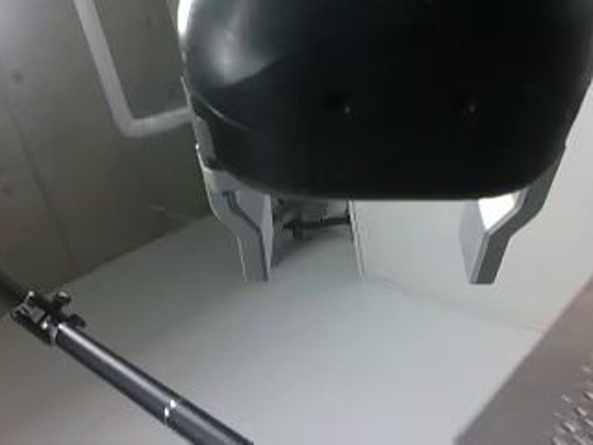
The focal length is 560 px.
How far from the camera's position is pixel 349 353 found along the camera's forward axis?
161.7 centimetres

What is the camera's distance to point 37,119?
2225 mm

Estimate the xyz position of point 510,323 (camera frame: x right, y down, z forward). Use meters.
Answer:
(0.622, 0.293, 1.601)

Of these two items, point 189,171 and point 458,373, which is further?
point 189,171

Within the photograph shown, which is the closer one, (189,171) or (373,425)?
(373,425)

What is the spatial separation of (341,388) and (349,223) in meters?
0.829

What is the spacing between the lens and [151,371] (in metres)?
1.749

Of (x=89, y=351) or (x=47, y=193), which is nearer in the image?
(x=89, y=351)

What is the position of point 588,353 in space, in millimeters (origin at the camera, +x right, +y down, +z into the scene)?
(250, 112, 469)

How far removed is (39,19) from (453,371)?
1907mm

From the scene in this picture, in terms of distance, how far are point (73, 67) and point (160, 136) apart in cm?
46.4

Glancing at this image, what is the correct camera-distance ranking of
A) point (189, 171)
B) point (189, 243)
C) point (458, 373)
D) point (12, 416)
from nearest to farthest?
point (458, 373) < point (12, 416) < point (189, 243) < point (189, 171)

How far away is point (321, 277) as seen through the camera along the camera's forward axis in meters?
2.032

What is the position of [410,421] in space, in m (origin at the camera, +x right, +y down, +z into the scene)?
(0.275, 0.481, 1.334)

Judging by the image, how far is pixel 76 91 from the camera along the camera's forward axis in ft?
7.574

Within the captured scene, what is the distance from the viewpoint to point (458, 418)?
131.0 cm

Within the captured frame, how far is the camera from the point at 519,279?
156.1cm

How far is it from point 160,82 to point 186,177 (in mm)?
502

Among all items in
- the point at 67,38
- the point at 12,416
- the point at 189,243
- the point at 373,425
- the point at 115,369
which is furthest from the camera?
the point at 189,243

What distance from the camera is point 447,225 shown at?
1.585 metres

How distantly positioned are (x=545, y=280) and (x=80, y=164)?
1831mm

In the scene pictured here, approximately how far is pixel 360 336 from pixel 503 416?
1.260 meters

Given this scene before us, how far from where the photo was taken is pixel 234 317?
6.317 ft
